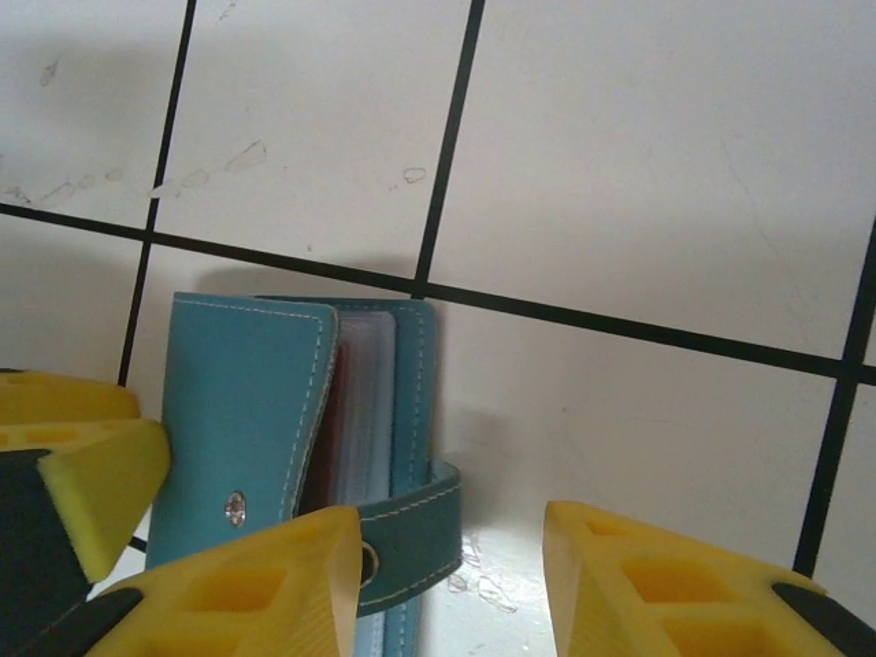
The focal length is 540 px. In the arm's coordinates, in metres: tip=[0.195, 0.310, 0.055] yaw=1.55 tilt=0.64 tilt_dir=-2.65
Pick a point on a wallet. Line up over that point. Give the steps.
Wallet: pixel (251, 379)
Where the gripper would land: (510, 483)
Offset right in the picture ≈ -0.057 m
Offset up in the picture ≈ 0.028 m
Picture right, in the arm's axes = (cos(yaw), sin(yaw)) = (cos(1.55), sin(1.55)) = (0.021, 1.000)
Picture up, in the arm's axes = (-sin(yaw), cos(yaw)) = (-1.000, 0.021)
Move = offset right · picture right + offset up · picture up = -0.057 · (0.021, 1.000) + 0.028 · (-1.000, 0.021) = (-0.029, -0.056) m
New position = tip + move = (0.195, 0.310) + (-0.029, -0.056) = (0.166, 0.254) m
Distance to move = √((-0.029)² + (-0.056)²) = 0.063 m
Already lined up (within 0.02 m)? 0.063 ≥ 0.02, so no
